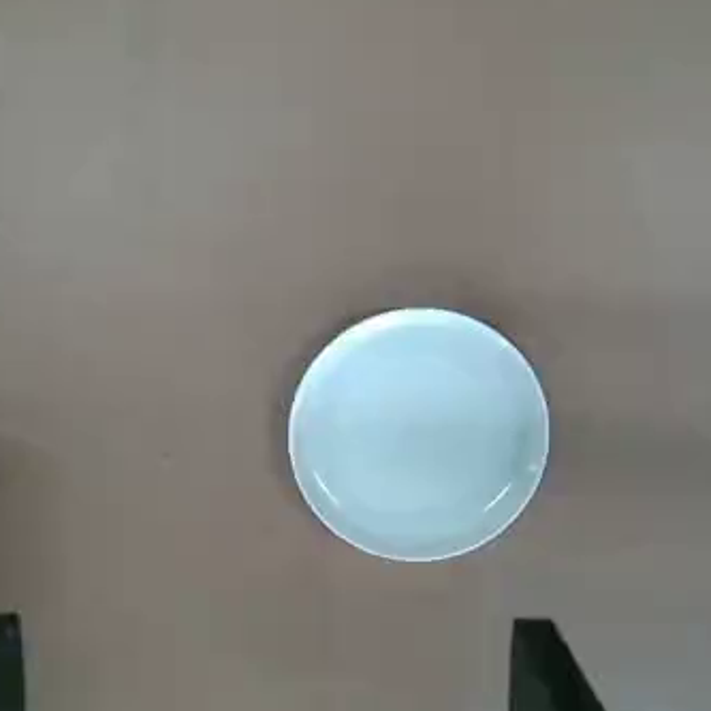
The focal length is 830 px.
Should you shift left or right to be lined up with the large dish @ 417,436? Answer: Going by the photo, right.
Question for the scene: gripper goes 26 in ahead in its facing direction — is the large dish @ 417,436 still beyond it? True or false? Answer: False.
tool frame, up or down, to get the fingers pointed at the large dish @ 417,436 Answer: You'd move down.
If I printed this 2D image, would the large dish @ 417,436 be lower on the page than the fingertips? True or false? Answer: False.
